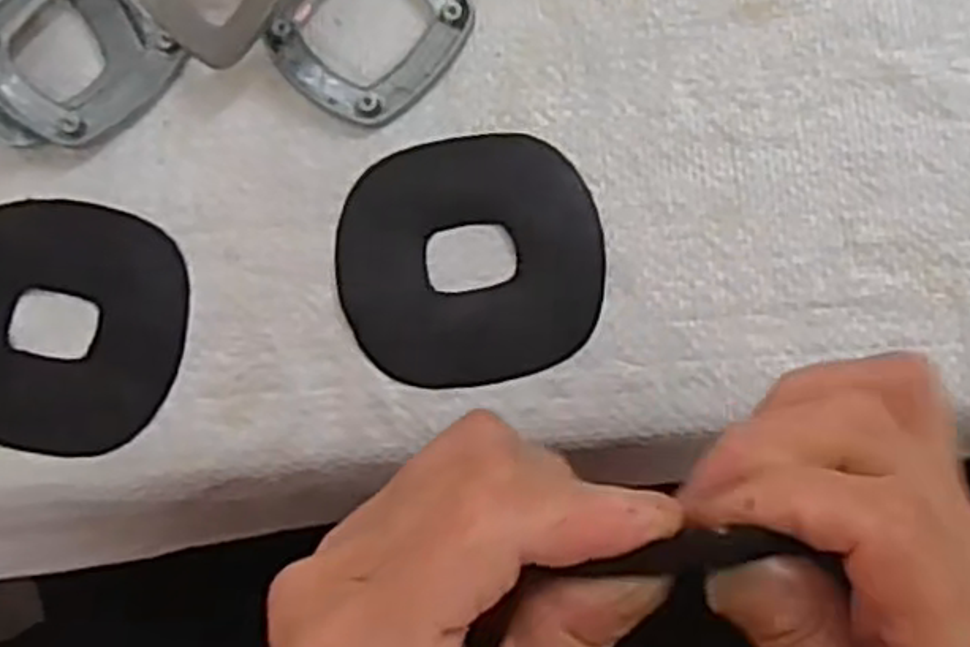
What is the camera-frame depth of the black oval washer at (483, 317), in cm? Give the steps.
Edges: (333, 262), (606, 262)
Real size across the view ≈ 8.5 cm
Apparent size = 606 - 333 = 273 px
Focal length ≈ 1020 px
Depth = focal length · real size / apparent size = 1020 · 8.5 / 273 = 31.8 cm
